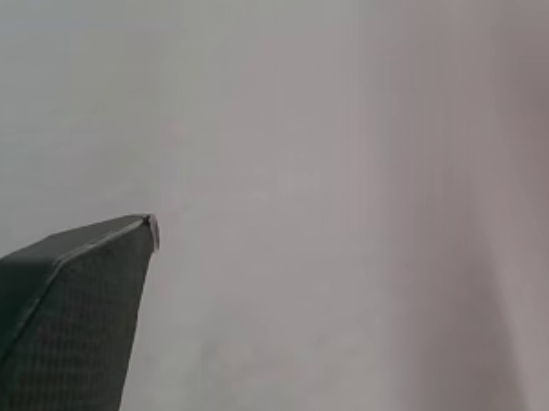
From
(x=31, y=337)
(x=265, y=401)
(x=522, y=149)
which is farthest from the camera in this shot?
(x=522, y=149)

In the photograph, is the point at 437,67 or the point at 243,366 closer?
the point at 243,366

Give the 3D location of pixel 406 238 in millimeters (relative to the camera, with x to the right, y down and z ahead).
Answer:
(27, 7, 146)

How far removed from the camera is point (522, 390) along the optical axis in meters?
0.128

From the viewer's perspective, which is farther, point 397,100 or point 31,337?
point 397,100

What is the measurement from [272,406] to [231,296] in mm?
21

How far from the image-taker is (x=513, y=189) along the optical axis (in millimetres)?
157

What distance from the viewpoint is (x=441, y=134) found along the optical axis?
0.534 ft

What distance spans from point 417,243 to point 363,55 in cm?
5.2

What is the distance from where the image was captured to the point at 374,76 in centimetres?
16.8

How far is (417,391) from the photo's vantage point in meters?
0.126

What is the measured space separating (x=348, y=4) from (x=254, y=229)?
72mm

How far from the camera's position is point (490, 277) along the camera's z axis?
5.60 inches

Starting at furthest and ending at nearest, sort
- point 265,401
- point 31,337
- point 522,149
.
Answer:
point 522,149, point 265,401, point 31,337

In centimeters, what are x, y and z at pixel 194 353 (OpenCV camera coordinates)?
(-1.3, 2.5, 12.4)

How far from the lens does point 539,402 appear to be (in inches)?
4.97

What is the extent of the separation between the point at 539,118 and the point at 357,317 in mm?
75

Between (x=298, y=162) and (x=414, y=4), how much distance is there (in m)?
0.063

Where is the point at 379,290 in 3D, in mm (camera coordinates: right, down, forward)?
(20, 16, 137)

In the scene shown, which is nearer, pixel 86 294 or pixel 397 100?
pixel 86 294

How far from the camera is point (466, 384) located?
0.418 feet

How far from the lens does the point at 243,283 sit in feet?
0.436

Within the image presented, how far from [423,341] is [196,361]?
0.136 feet
